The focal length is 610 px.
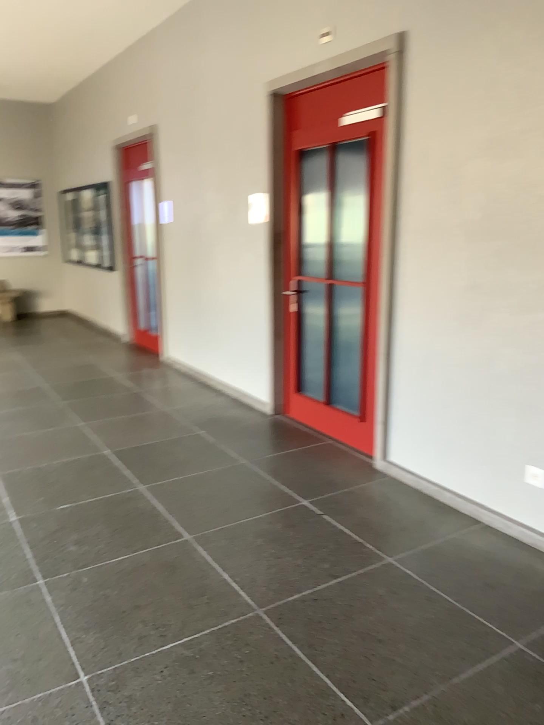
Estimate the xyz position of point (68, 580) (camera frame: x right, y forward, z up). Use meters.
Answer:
(-0.87, 2.58, -0.94)

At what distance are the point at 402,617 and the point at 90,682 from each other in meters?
1.15

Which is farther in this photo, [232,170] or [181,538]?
[232,170]

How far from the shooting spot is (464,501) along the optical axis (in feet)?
10.5

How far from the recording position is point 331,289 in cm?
422

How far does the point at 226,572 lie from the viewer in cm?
263

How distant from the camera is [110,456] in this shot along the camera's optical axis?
3.93 meters

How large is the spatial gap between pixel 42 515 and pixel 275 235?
8.38 ft

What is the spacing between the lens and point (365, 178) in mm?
3643

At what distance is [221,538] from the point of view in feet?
9.57

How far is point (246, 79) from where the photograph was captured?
15.1ft

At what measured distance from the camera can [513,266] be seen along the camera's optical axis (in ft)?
9.15

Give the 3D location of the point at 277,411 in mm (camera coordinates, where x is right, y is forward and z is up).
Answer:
(36, 4750, -395)

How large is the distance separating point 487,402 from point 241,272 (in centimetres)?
255

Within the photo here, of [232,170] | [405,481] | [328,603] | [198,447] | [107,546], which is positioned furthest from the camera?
[232,170]

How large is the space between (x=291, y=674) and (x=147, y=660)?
0.51 m

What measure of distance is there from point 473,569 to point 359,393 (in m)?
1.43

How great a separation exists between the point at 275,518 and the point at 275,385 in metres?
1.74

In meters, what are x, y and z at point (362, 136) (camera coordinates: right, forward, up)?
(0.54, 3.64, 1.35)

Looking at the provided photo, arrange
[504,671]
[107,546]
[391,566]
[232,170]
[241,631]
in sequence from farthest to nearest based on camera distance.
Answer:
1. [232,170]
2. [107,546]
3. [391,566]
4. [241,631]
5. [504,671]

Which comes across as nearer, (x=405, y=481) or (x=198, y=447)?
(x=405, y=481)

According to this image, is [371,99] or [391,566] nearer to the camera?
[391,566]

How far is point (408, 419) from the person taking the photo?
11.6 ft
